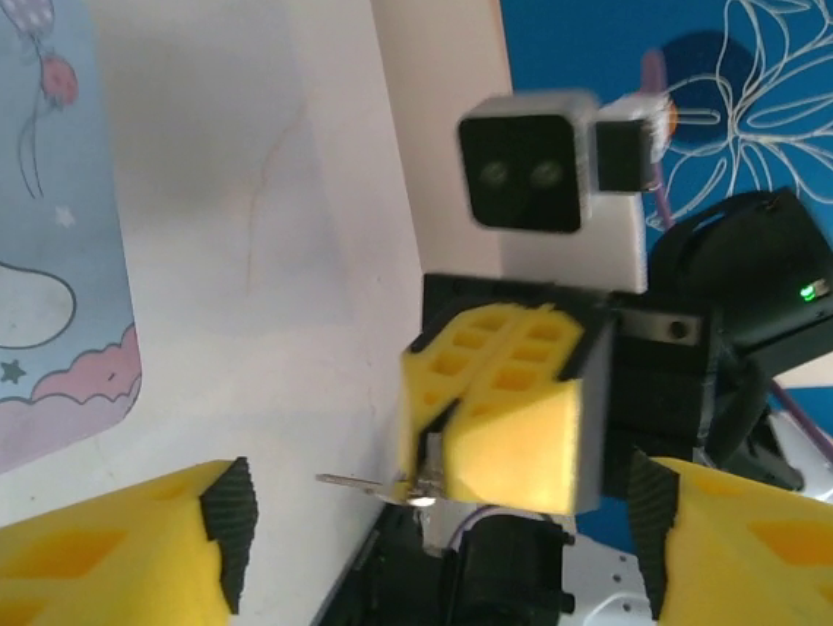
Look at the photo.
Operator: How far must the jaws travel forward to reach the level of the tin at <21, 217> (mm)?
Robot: 62 mm in the pointing direction.
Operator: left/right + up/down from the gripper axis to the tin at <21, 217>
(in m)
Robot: It's 0.102 m to the left and 0.024 m up in the gripper's frame.
